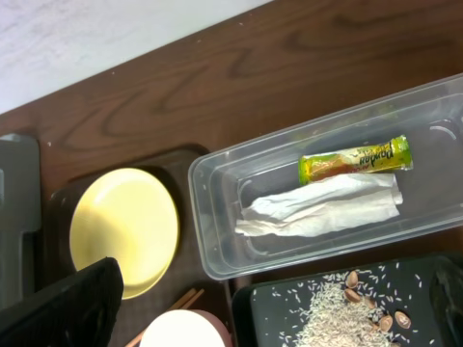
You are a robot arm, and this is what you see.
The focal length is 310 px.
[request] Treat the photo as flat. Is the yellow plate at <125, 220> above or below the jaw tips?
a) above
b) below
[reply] a) above
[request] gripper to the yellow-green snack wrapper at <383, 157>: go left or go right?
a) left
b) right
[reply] b) right
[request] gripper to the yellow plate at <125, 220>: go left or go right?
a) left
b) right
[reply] a) left
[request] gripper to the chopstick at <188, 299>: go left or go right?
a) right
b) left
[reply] b) left
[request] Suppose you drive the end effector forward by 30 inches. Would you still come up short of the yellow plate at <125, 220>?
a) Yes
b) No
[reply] b) No
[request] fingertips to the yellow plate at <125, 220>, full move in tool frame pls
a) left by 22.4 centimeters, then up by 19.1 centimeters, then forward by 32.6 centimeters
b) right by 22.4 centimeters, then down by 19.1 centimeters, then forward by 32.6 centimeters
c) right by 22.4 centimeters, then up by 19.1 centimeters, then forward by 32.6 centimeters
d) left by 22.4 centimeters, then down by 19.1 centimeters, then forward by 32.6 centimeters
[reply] d) left by 22.4 centimeters, then down by 19.1 centimeters, then forward by 32.6 centimeters
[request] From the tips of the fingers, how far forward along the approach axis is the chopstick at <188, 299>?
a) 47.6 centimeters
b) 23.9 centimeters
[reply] b) 23.9 centimeters
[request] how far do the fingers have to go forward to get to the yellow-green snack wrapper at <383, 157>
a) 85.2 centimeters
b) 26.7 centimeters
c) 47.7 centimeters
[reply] b) 26.7 centimeters
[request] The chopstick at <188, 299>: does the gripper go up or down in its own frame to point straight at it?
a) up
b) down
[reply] b) down
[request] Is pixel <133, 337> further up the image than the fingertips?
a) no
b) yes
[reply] a) no
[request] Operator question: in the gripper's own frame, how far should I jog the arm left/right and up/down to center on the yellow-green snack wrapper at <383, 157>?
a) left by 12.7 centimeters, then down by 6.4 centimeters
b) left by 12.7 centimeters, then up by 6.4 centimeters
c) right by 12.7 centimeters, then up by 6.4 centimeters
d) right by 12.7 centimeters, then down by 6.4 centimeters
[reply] d) right by 12.7 centimeters, then down by 6.4 centimeters
